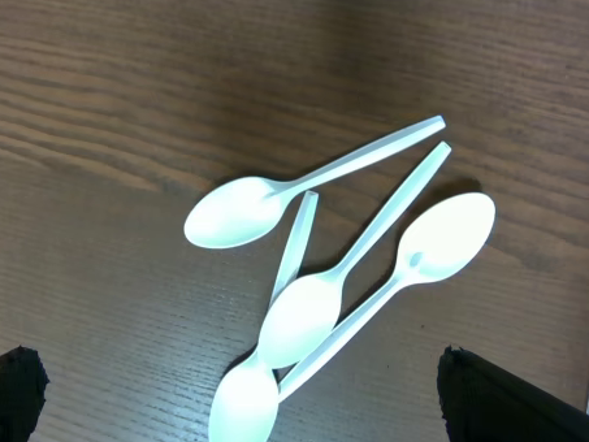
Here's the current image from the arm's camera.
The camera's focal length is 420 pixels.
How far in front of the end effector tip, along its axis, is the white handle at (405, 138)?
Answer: 179 mm
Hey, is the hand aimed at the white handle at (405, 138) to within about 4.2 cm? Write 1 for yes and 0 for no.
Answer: 0
